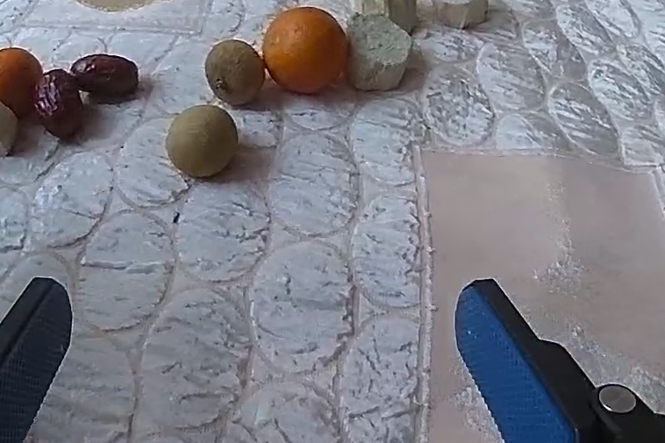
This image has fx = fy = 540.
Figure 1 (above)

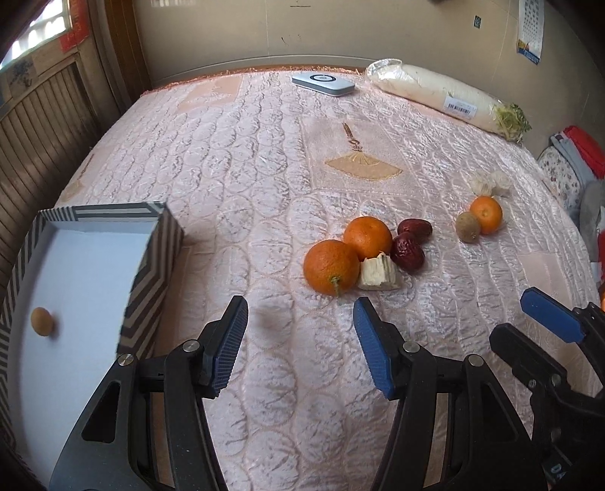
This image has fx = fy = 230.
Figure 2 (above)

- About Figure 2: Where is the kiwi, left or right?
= right
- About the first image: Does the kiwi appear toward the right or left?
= left
